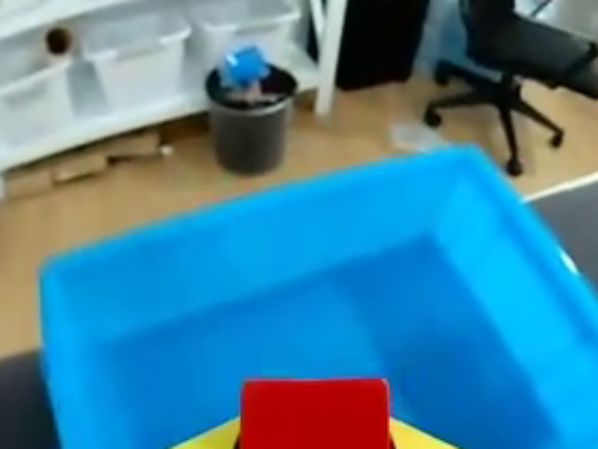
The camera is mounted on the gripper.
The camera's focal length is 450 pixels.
1. How far is the blue plastic box at pixel (545, 294) to the point at (205, 143)? [centimetres]
Approximately 131.6 centimeters.
2. which is nearer, the point at (220, 164) or the blue plastic box at pixel (545, 294)
The blue plastic box at pixel (545, 294).
3. Guess how far the point at (509, 233) is from the lens. [centimetres]
Approximately 21.4 centimeters.
4. How far back from the point at (207, 354) is the point at (164, 105) along the optical axis? [centimetres]
Approximately 101.7 centimeters.
5. i need the depth for the point at (579, 128)
[centimetres]
Approximately 169.1 centimeters.
6. distance camera the point at (124, 447)
[centimetres]
Approximately 17.5 centimeters.
7. The point at (164, 105) and the point at (124, 447): distance? [centimetres]
Approximately 118.9 centimeters.
